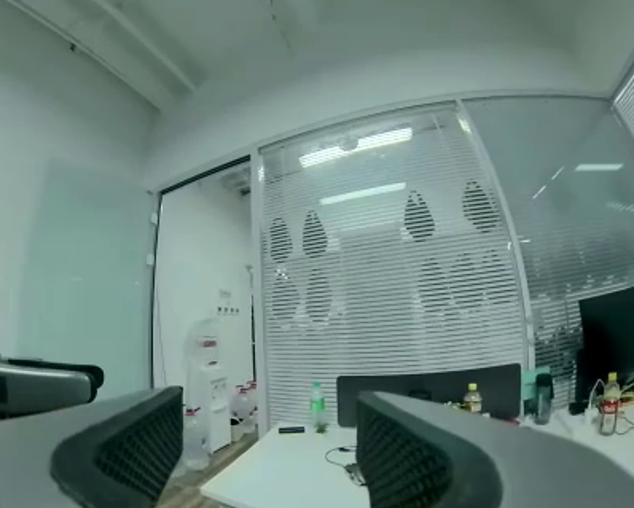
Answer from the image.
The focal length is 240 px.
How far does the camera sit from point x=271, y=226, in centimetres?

I'd estimate 135.2 centimetres.

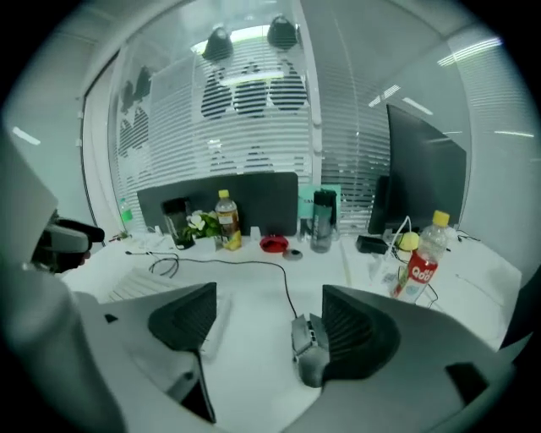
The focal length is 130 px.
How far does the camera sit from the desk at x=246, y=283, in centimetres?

I'd estimate 30.1 centimetres.

